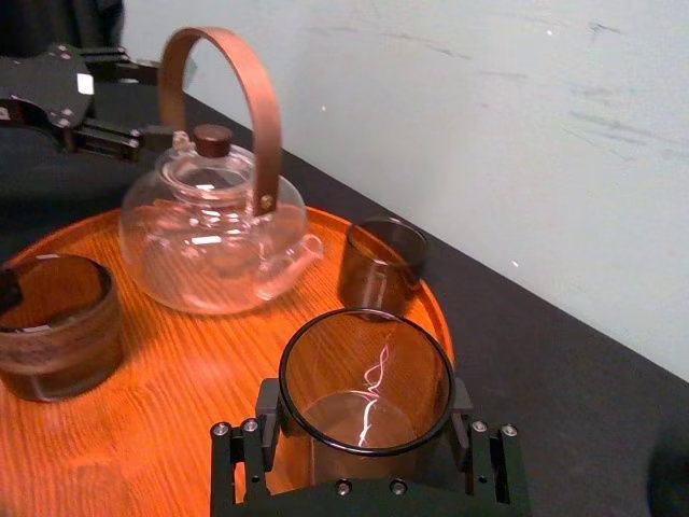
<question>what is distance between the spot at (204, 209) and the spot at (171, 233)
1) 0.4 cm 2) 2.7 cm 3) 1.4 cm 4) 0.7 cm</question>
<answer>2</answer>
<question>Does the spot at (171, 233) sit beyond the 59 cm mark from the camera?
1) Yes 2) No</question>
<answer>2</answer>
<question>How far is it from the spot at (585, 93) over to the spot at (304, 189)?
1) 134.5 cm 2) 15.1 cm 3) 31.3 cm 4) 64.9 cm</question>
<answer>3</answer>
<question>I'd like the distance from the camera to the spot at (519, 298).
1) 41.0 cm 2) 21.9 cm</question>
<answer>1</answer>
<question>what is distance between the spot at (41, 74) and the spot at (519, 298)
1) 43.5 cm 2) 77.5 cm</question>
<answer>1</answer>
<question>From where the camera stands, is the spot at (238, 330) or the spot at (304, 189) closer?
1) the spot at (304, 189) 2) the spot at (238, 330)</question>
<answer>2</answer>
